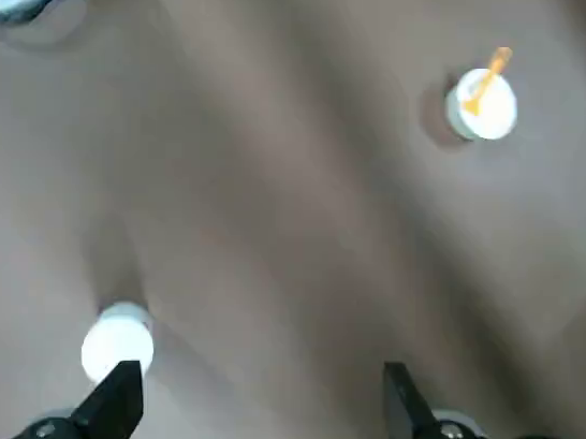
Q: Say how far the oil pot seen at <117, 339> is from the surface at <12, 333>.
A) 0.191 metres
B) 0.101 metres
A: A
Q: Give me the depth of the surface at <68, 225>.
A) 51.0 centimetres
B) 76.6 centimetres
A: A
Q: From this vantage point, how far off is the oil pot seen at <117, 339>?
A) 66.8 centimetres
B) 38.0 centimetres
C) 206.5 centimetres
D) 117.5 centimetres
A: B
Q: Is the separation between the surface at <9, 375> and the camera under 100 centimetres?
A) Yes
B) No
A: A
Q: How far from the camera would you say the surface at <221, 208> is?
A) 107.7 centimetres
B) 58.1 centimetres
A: B
